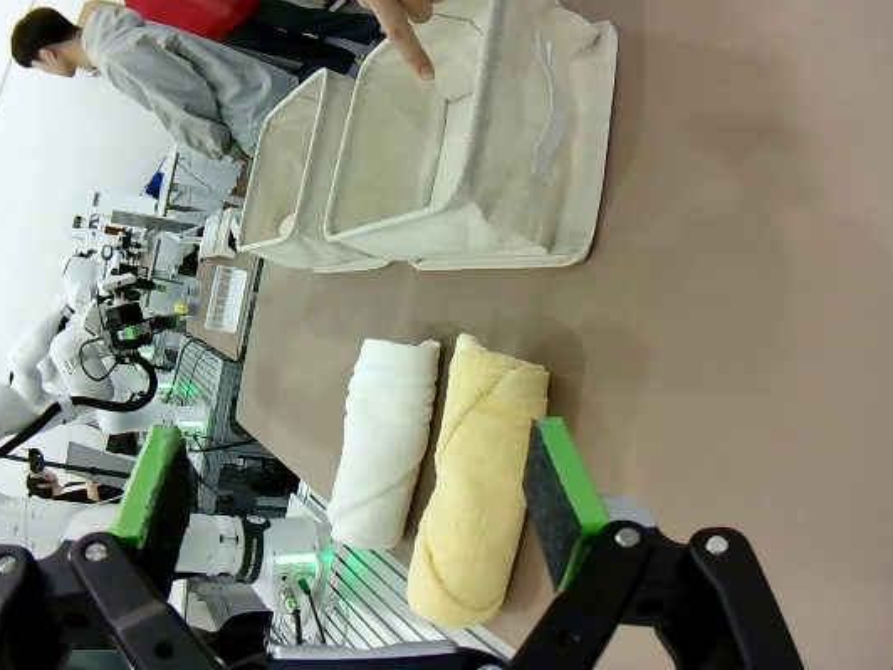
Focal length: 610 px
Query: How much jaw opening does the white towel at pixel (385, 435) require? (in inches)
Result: 3 inches
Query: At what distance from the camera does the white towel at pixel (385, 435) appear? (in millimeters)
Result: 567 millimeters
